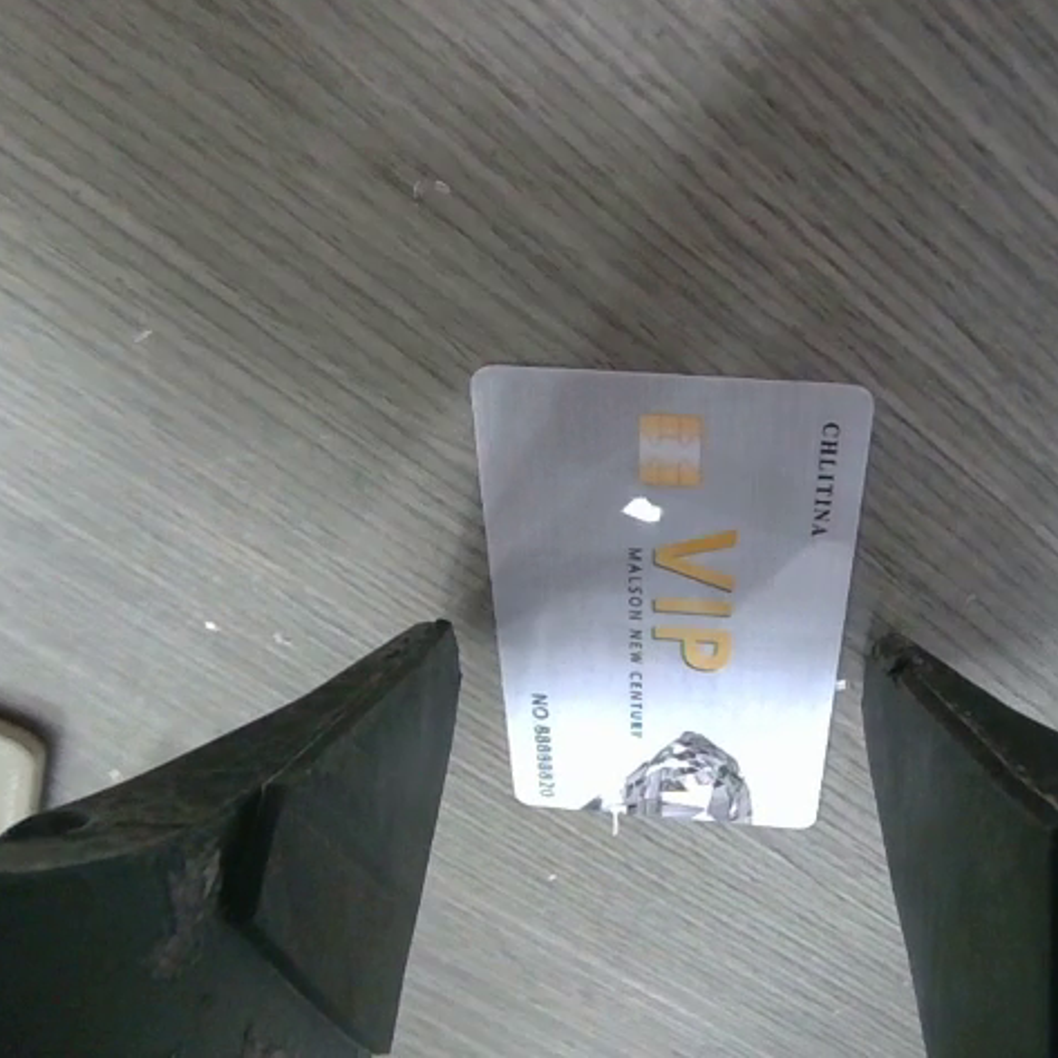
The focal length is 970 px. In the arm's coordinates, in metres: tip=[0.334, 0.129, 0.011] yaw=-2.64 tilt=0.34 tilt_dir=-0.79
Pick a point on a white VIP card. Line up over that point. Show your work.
White VIP card: pixel (669, 482)
Spot straight below the gripper: (657, 639)
Gap right in the image ≈ 0.003 m
Gap up in the image ≈ 0.028 m
Image right, in the arm's axes = (cos(yaw), sin(yaw)) = (cos(-2.64), sin(-2.64)) = (-0.877, -0.481)
Image up, in the arm's axes = (-sin(yaw), cos(yaw)) = (0.481, -0.877)
Move = gap right × image right + gap up × image up = 0.003 × (-0.877, -0.481) + 0.028 × (0.481, -0.877) = (0.011, -0.026) m
Goal = tip + move = (0.334, 0.129) + (0.011, -0.026) = (0.345, 0.103) m
Distance to move = √(0.011² + (-0.026)²) = 0.028 m
Lined up to begin with (within 0.02 m)? 0.028 ≥ 0.02, so no
